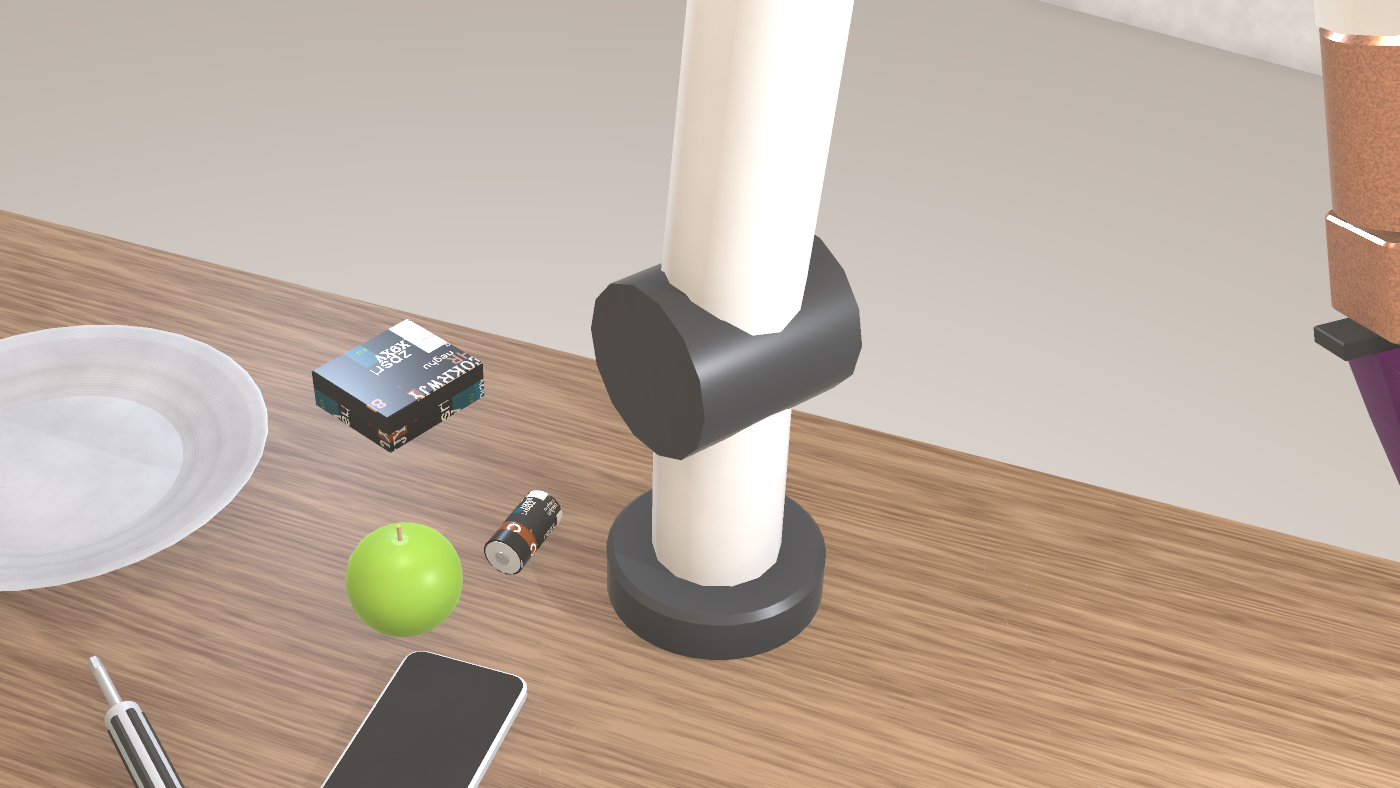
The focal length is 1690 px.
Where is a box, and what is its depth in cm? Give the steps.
Location: (398, 384)
Opposite edges: (339, 419), (457, 348)
Size in pixels = √((457 - 339)² + (419 - 348)²) = 138 px
Physical size ≈ 9.1 cm
Distance from the camera = focal length · physical size / size in pixels = 1690 · 9.1 / 138 = 111.4 cm
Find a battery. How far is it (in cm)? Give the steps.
Location: (523, 532)
Opposite edges: (494, 567), (552, 497)
Size in pixels = √((552 - 494)² + (567 - 497)²) = 91 px
Physical size ≈ 5.5 cm
Distance from the camera = focal length · physical size / size in pixels = 1690 · 5.5 / 91 = 102.1 cm
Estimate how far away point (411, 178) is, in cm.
302.3
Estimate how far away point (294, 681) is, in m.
0.928
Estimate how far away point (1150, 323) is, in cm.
272.4
